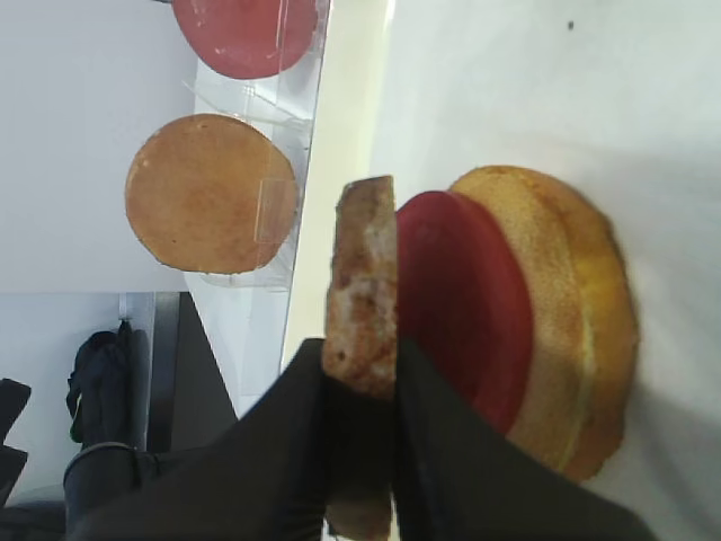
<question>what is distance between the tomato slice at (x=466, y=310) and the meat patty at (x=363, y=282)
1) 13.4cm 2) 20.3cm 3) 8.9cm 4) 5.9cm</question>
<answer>4) 5.9cm</answer>
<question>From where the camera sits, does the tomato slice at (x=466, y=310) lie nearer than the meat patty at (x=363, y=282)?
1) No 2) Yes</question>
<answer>1) No</answer>
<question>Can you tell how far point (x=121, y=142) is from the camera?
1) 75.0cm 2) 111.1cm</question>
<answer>1) 75.0cm</answer>
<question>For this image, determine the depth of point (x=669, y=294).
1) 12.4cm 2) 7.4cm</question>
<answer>1) 12.4cm</answer>
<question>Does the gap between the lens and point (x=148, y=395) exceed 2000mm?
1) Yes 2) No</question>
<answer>2) No</answer>
